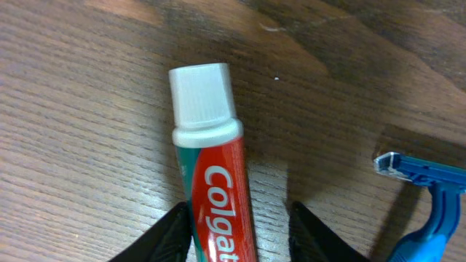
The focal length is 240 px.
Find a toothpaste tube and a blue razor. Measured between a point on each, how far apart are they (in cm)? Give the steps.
Toothpaste tube: pixel (207, 133), depth: about 7.3 cm
Blue razor: pixel (421, 246), depth: about 8.5 cm
Difference across the image: about 8.7 cm
Depth difference = 8.5 - 7.3 = 1.2 cm
Total distance = sqrt(difference across the image^2 + depth difference^2) = sqrt(8.7^2 + 1.2^2) = 8.8 cm
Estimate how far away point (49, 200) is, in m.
0.102
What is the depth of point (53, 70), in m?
0.086
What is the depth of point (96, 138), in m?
0.093
